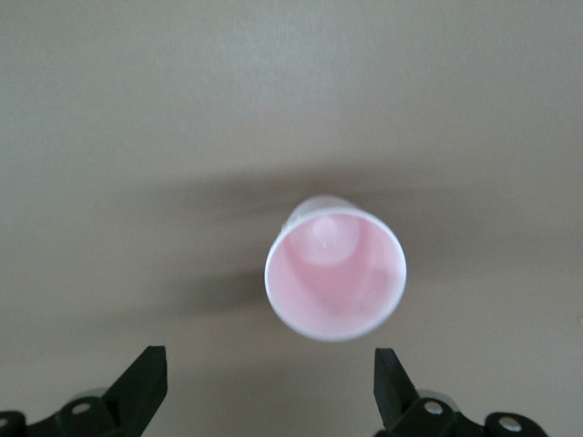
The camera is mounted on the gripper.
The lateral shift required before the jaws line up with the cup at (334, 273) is 40 mm right.
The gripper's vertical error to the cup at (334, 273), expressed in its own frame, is 15 mm up.
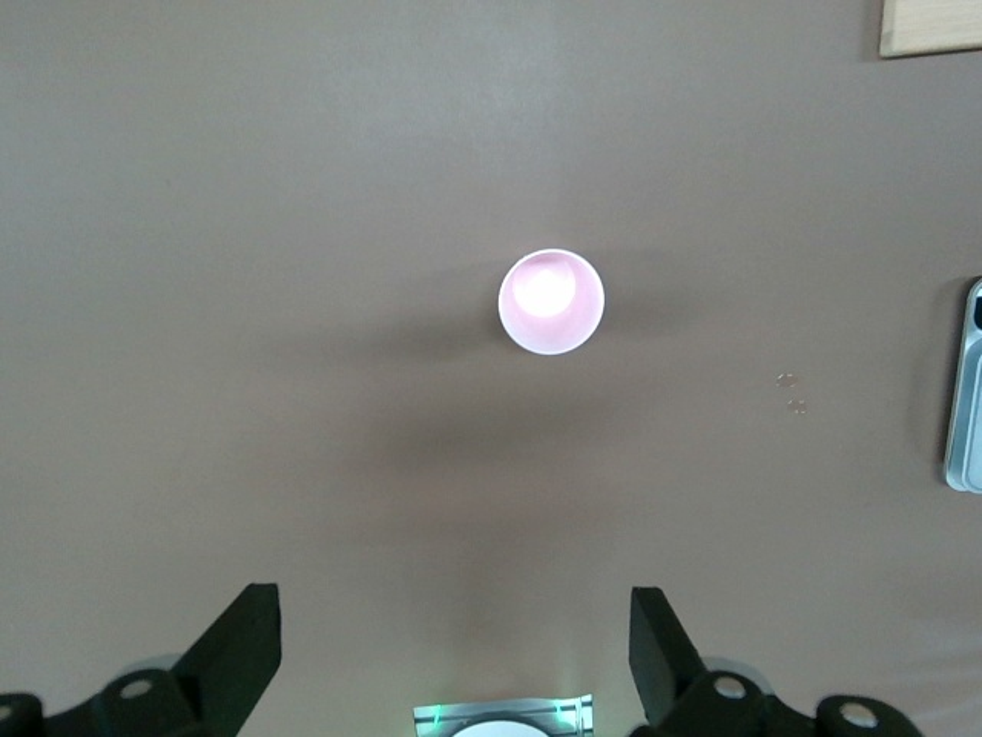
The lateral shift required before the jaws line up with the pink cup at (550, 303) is 56 mm right.
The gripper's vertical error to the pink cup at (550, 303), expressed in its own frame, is 93 mm up.
